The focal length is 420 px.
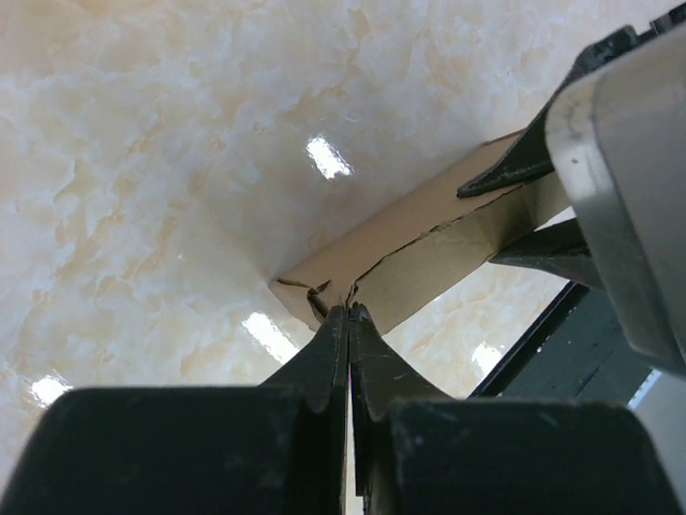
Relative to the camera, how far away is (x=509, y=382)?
0.354m

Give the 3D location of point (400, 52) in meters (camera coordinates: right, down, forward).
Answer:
(0.038, -0.152, 0.308)

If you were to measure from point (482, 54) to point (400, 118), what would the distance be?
92 mm

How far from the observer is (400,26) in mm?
307

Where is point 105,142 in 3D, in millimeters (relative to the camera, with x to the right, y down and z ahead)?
(-146, -70, 250)

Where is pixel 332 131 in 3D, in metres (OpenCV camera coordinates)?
(-0.011, -0.089, 0.295)

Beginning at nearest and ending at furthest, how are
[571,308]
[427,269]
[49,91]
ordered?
[427,269], [49,91], [571,308]

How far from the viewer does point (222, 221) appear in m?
0.274

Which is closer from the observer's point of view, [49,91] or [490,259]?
[490,259]

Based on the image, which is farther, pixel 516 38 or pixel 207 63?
pixel 516 38

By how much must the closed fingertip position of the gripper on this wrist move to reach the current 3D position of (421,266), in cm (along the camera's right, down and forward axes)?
(2.9, -1.6, 2.1)

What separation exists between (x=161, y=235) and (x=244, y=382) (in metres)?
0.112

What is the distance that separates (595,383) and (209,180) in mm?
374

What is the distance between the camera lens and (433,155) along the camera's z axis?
32.1 cm

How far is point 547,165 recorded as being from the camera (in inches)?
5.78

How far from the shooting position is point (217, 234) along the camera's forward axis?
0.897ft

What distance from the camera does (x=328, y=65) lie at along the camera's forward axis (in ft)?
0.956

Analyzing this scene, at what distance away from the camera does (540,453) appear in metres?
0.031

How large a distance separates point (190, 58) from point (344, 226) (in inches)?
5.80

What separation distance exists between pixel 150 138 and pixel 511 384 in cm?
33.3

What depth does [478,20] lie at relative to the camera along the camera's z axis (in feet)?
1.076

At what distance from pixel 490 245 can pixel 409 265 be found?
0.041 metres

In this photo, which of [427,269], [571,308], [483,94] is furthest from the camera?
[571,308]

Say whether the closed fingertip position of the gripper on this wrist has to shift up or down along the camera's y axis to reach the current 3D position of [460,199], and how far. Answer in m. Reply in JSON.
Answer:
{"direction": "up", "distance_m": 0.047}

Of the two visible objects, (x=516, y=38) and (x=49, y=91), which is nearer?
(x=49, y=91)

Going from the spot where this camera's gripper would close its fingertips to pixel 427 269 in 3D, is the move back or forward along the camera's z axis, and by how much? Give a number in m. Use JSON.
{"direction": "forward", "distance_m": 0.023}

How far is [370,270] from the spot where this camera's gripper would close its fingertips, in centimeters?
2.1
